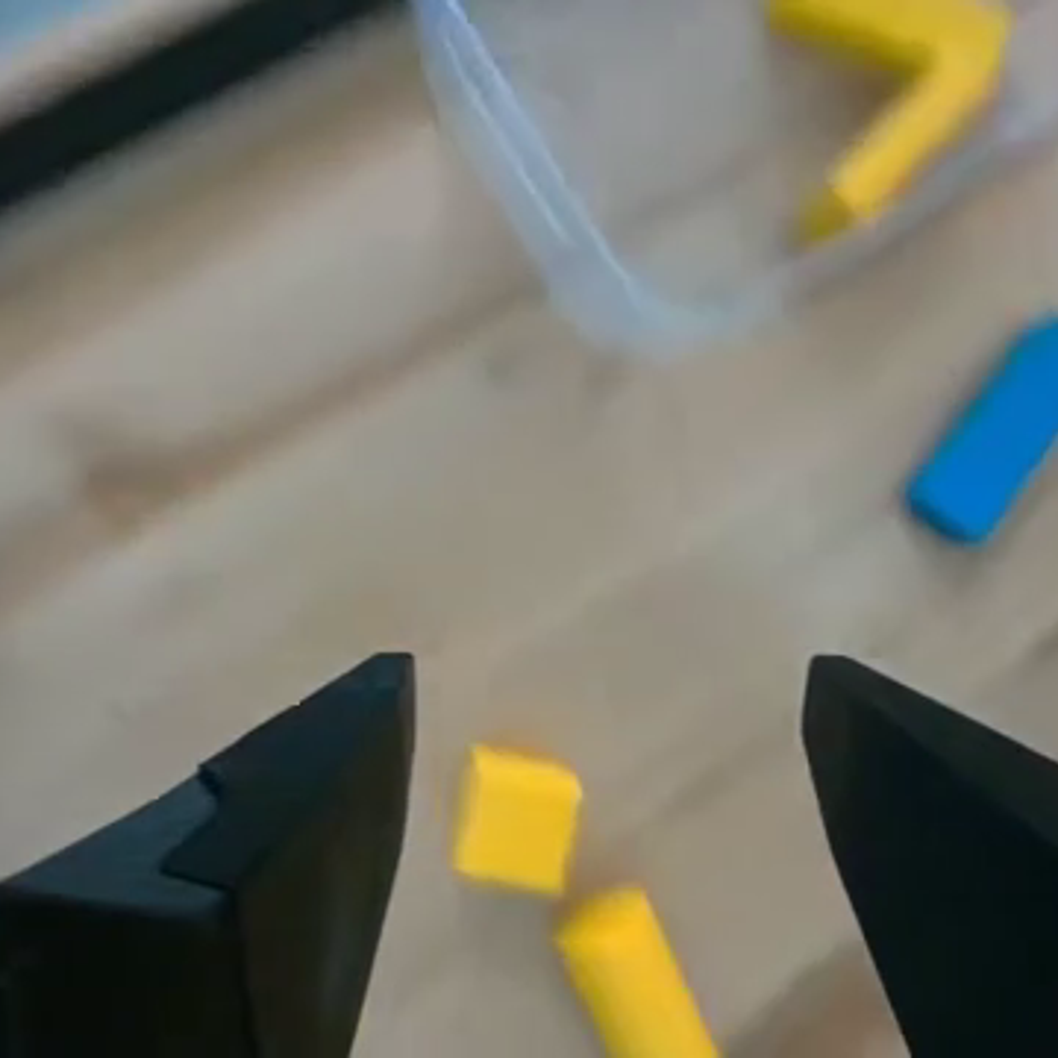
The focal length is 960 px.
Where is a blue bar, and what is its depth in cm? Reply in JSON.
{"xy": [1006, 433], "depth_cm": 29.9}
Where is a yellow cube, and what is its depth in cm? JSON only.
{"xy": [518, 818], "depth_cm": 26.0}
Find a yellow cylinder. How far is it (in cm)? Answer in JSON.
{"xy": [627, 971], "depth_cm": 26.6}
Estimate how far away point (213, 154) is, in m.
0.28
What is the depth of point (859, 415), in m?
0.31
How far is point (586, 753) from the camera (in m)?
0.29
